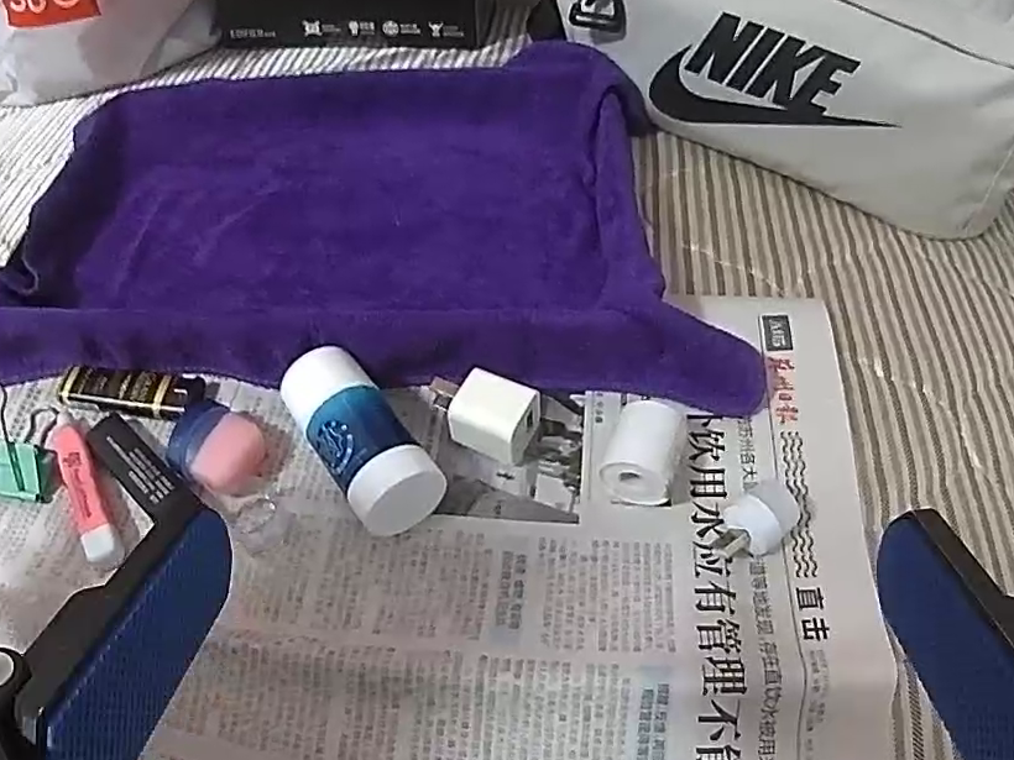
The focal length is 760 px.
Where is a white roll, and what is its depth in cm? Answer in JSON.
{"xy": [639, 464], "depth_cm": 28.8}
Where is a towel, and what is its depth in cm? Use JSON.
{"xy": [433, 224], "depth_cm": 39.8}
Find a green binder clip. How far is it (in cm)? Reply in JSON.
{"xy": [8, 468], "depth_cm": 27.4}
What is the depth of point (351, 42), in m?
0.543
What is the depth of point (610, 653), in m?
0.244
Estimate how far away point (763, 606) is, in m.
0.258
